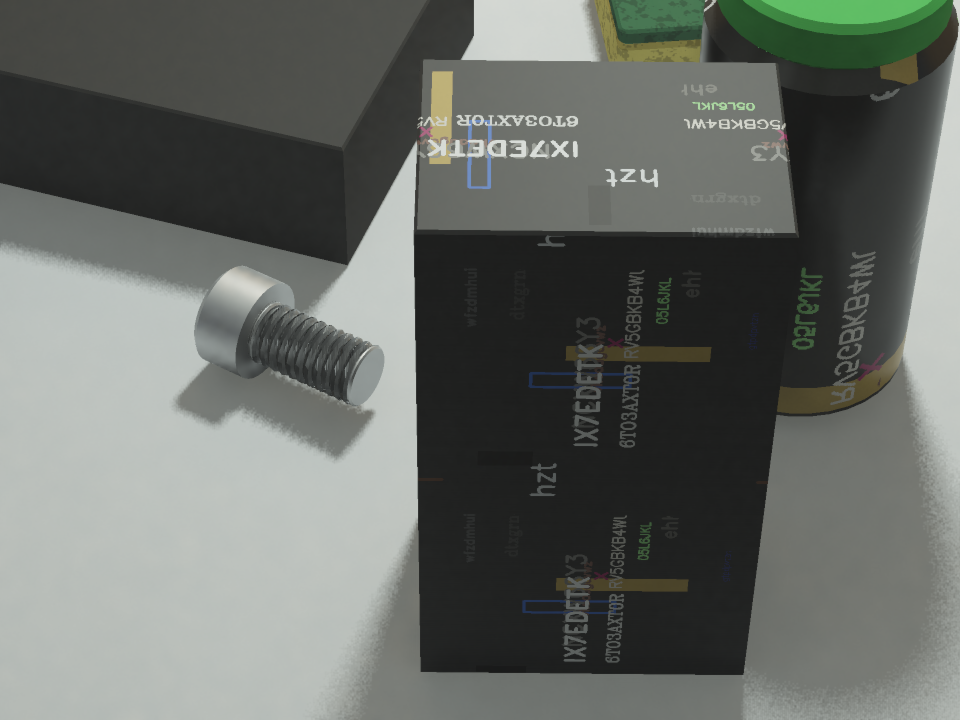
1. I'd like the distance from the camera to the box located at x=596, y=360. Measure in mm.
615
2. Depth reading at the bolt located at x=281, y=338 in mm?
760
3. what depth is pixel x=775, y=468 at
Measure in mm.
756
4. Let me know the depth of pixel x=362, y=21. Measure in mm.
826
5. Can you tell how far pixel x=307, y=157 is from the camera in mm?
789
